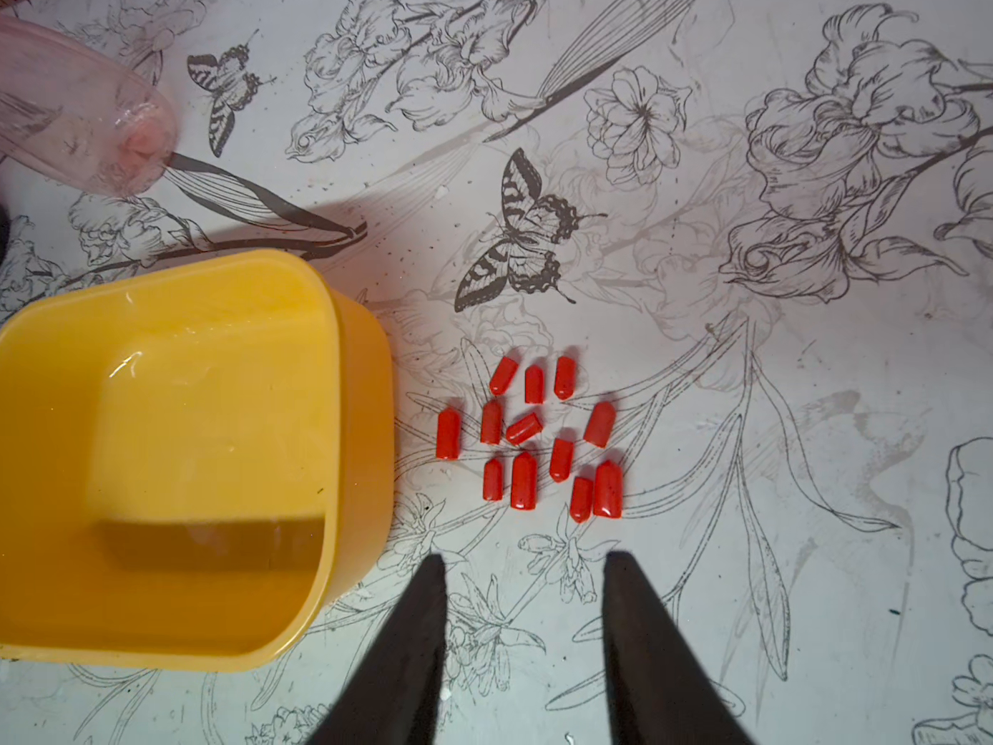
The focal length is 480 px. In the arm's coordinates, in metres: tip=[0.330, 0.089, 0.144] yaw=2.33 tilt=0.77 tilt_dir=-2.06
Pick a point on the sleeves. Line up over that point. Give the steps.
Sleeves: at (524, 429)
Spot straight below the gripper: (614, 506)
Offset right in the picture ≈ -0.043 m
Offset up in the picture ≈ 0.031 m
Picture right, in the arm's axes = (cos(yaw), sin(yaw)) = (cos(2.33), sin(2.33)) = (-0.688, 0.725)
Picture up, in the arm's axes = (-sin(yaw), cos(yaw)) = (-0.725, -0.688)
Move = offset right · picture right + offset up · picture up = -0.043 · (-0.688, 0.725) + 0.031 · (-0.725, -0.688) = (0.007, -0.053) m
New position = tip + move = (0.330, 0.089) + (0.007, -0.053) = (0.337, 0.036) m
Length of the move = √(0.007² + (-0.053)²) = 0.053 m
Already lined up (within 0.02 m)? 0.053 ≥ 0.02, so no
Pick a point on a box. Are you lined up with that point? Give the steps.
Box: at (149, 445)
Spot straight below the gripper: (614, 506)
Offset right in the picture ≈ -0.296 m
Offset up in the picture ≈ 0.021 m
Picture right, in the arm's axes = (cos(yaw), sin(yaw)) = (cos(2.33), sin(2.33)) = (-0.688, 0.725)
Picture up, in the arm's axes = (-sin(yaw), cos(yaw)) = (-0.725, -0.688)
Move = offset right · picture right + offset up · picture up = -0.296 · (-0.688, 0.725) + 0.021 · (-0.725, -0.688) = (0.188, -0.229) m
New position = tip + move = (0.330, 0.089) + (0.188, -0.229) = (0.518, -0.140) m
Length of the move = √(0.188² + (-0.229)²) = 0.296 m
Lined up (within 0.02 m)? 0.296 ≥ 0.02, so no
